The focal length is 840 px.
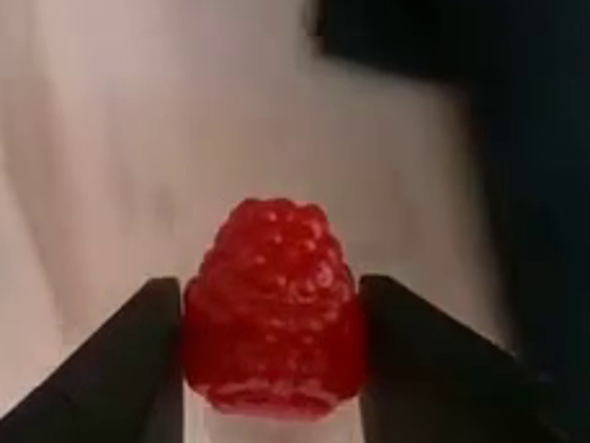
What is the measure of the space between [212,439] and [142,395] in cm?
8.5

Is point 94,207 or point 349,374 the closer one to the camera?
point 349,374

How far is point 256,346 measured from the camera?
3.78 inches

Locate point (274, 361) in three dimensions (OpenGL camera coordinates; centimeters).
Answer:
(-0.3, -1.6, -9.6)

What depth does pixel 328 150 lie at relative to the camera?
152 mm

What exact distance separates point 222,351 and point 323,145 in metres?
0.064

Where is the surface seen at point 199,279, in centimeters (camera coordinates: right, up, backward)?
(-1.2, -0.7, -10.2)

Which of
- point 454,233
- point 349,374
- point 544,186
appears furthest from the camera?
point 454,233

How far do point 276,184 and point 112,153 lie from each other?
3.0 centimetres

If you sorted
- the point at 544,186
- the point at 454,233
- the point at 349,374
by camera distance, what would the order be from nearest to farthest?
the point at 349,374, the point at 544,186, the point at 454,233

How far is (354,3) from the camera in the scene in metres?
0.142

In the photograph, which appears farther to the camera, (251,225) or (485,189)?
(485,189)

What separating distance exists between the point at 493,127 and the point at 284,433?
0.217 feet

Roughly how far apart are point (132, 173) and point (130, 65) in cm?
1.9

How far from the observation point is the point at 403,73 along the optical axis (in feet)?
0.497

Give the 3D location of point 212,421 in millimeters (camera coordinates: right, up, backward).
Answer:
(-16, -36, -154)

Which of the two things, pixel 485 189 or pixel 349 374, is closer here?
pixel 349 374

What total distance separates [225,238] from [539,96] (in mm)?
57

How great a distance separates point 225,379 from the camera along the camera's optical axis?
0.317 ft

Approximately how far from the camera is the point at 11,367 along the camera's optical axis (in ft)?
0.484

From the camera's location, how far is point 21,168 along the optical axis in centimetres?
14.5

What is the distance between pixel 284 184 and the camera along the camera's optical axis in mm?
152

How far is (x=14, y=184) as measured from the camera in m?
0.145
